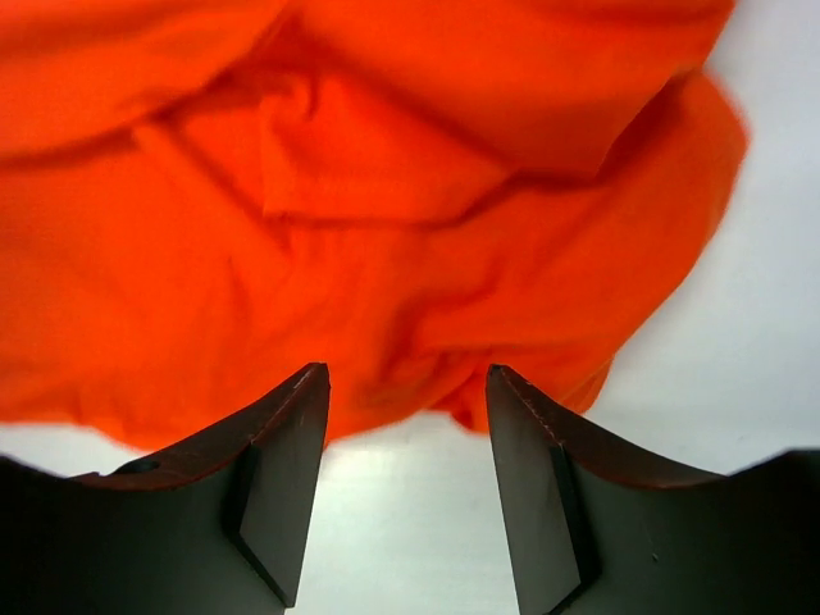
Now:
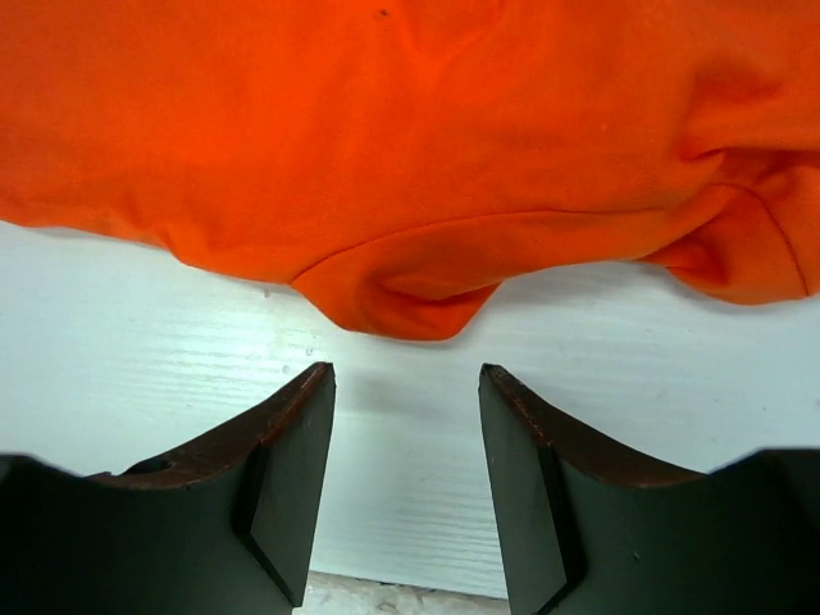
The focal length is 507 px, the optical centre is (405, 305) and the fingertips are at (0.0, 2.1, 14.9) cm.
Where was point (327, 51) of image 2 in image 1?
[197, 288]
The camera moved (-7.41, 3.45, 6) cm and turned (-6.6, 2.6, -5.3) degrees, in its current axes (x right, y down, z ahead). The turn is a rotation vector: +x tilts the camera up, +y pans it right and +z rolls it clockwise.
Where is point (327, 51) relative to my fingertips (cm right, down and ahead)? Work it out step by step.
Match in image 1: (197, 288)
Lens distortion: small
Corrected for the turn = (197, 288) rotated by (6.6, -2.6, 5.3) degrees = (172, 207)
Shift in y = 207 - 51 = 156 px
Pixels from centre = 207 - 305 = -98 px
Depth = (focal length * move down - pixels from centre * move ahead) / shift = (507 * 3.45 - (-98) * 6) / 156 = (1749.15 - (-588)) / 156 = 2337.15 / 156 = 15.0 cm
Right of the camera = (x - centre x) * depth / focal length = (327 - 405) * 15.0 / 507 = -2.3 cm
Down from the camera = (y - centre y) * depth / focal length = (51 - 305) * 15.0 / 507 = -7.5 cm
Offset = (right, down, depth) - fingertips = (-2.3, -7.5, 15.0) - (0.0, 2.1, 14.9) = (-2.3, -9.6, 0.1) cm
Between the fingers? no
